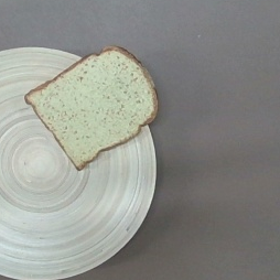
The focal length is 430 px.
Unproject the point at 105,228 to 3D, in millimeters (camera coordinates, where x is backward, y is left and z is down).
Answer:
(-554, 46, 116)

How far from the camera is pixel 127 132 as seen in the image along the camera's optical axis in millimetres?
511

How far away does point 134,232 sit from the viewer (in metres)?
0.544

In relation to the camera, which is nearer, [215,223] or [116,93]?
[116,93]

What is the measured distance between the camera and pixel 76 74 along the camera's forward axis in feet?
1.623

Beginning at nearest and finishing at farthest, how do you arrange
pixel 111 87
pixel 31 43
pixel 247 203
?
pixel 111 87, pixel 31 43, pixel 247 203

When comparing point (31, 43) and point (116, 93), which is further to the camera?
point (31, 43)

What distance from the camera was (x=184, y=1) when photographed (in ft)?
1.773

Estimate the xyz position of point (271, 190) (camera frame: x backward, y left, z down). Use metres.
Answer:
(-0.583, -0.176, 0.068)

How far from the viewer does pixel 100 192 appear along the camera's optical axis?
557mm

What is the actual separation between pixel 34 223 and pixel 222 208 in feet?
0.830

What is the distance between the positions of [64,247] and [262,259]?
0.899ft

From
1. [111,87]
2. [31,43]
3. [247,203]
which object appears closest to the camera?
[111,87]

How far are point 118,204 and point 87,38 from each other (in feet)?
0.710

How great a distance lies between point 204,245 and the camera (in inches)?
23.29

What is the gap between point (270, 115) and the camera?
56.7 cm

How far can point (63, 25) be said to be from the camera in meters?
0.538

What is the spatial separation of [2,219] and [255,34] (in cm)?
40.6

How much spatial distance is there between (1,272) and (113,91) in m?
0.285

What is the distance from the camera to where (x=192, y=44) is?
54.9 centimetres

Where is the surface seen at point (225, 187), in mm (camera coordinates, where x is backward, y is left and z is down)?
(-580, -114, 64)

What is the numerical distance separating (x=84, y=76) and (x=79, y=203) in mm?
172
